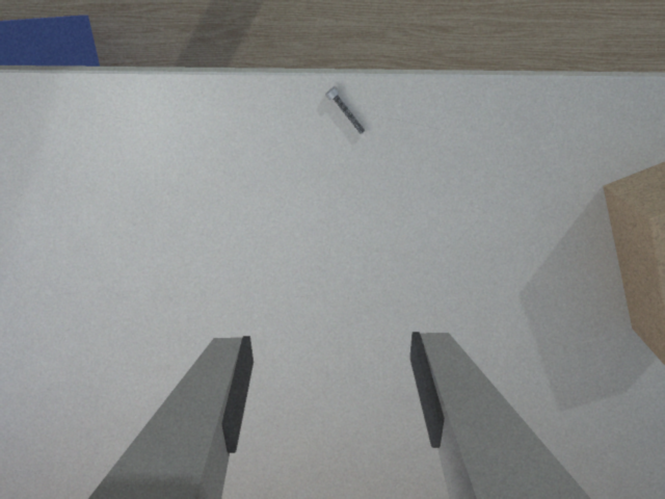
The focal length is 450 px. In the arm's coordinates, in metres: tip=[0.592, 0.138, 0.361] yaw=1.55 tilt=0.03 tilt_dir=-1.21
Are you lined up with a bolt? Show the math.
Bolt: at (344, 108)
Spot straight below the gripper: (336, 100)
Error right in the picture ~ 0.006 m
Error up in the picture ~ -0.007 m
Picture right, in the arm's axes = (cos(yaw), sin(yaw)) = (cos(1.55), sin(1.55)) = (0.021, 1.000)
Picture up, in the arm's axes = (-sin(yaw), cos(yaw)) = (-1.000, 0.021)
Move = error right * picture right + error up * picture up = 0.006 * (0.021, 1.000) + (-0.007) * (-1.000, 0.021) = (0.007, 0.006) m
Target = tip + move = (0.592, 0.138) + (0.007, 0.006) = (0.599, 0.144) m
Distance to move = sqrt(0.007**2 + 0.006**2) = 0.009 m
Lined up (within 0.02 m)? 0.009 < 0.02, so yes
